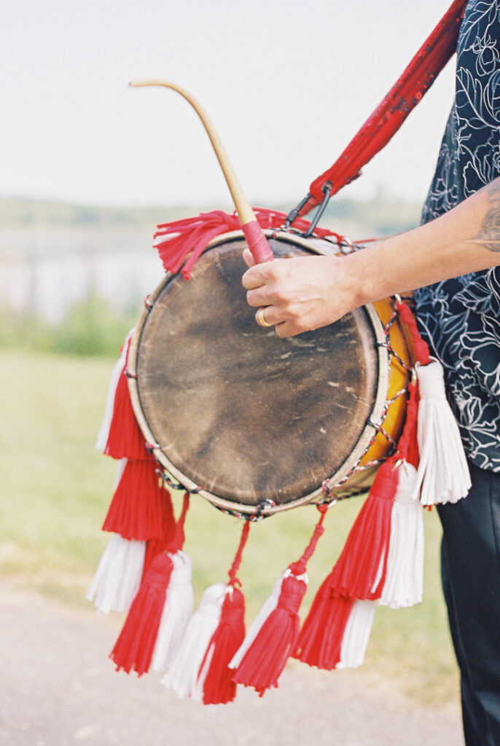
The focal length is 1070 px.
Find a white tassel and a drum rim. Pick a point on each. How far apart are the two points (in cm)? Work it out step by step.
White tassel: at (438, 441), depth ≈ 119.1 cm
Drum rim: at (355, 451), depth ≈ 121.8 cm
Offset in the image plane ≈ 9.0 cm
Depth offset = 121.8 − 119.1 = 2.7 cm
Total distance = √(offset in the image plane² + depth offset²) = √(9.0² + 2.7²) = 9.4 cm
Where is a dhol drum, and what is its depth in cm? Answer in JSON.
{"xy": [264, 387], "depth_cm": 125.8}
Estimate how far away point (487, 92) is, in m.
1.12
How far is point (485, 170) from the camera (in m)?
1.13
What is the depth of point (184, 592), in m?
1.38
